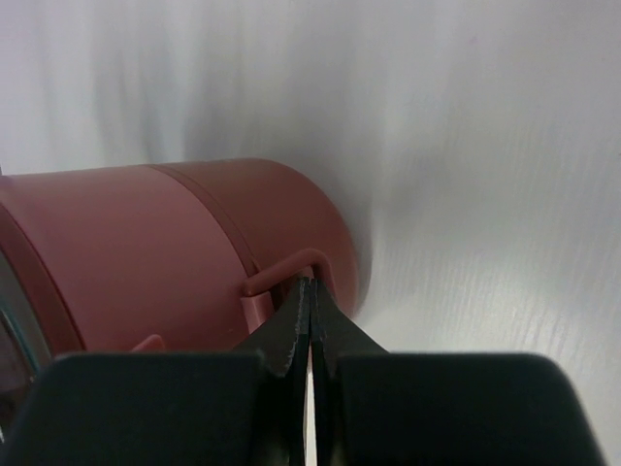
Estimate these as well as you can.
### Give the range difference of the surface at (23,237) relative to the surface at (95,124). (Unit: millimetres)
-257 mm

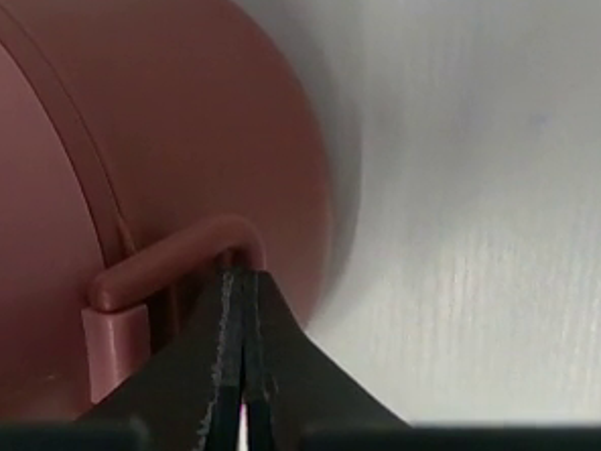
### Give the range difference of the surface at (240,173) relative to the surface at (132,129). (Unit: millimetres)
25 mm

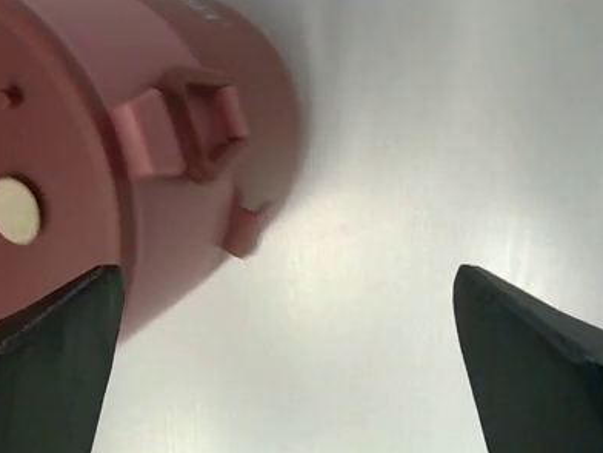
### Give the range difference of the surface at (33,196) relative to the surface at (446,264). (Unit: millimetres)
-128 mm

